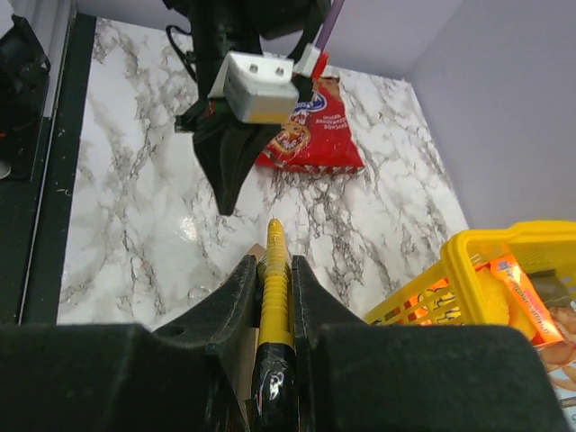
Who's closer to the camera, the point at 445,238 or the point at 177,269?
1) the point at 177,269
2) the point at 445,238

1

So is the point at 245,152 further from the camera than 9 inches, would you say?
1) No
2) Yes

2

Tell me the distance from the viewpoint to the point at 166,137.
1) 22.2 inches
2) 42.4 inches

1

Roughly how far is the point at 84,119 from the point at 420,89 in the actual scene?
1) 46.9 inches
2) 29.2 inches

2

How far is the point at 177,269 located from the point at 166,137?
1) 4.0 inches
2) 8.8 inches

2

